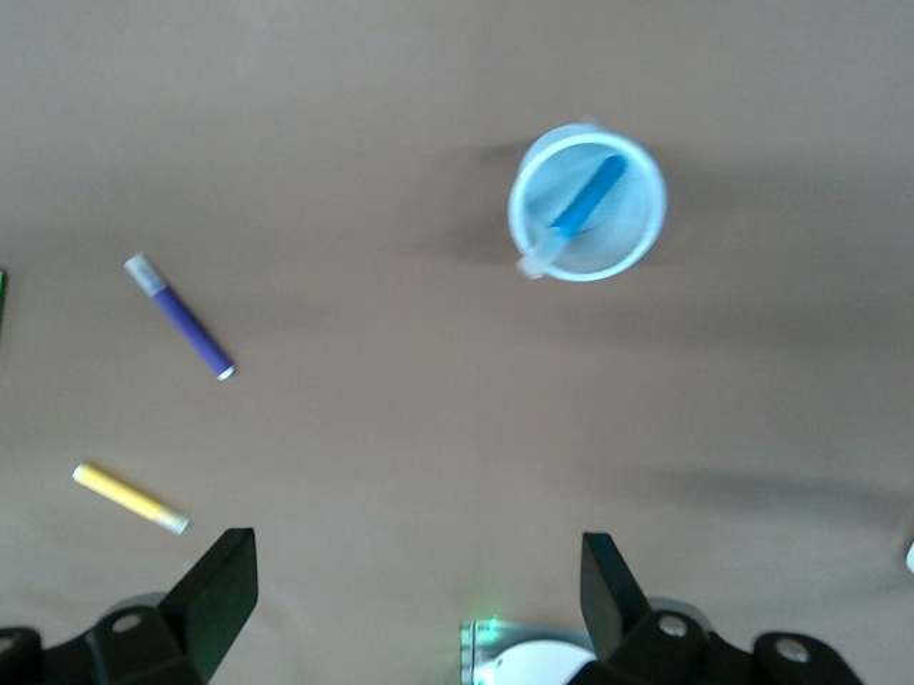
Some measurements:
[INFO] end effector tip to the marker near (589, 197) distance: 0.283 m
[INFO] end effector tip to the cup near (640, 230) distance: 0.268 m
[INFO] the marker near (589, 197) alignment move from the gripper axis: 0.100 m to the right; 0.134 m up
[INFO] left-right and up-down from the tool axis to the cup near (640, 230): 0.129 m to the right; 0.111 m up
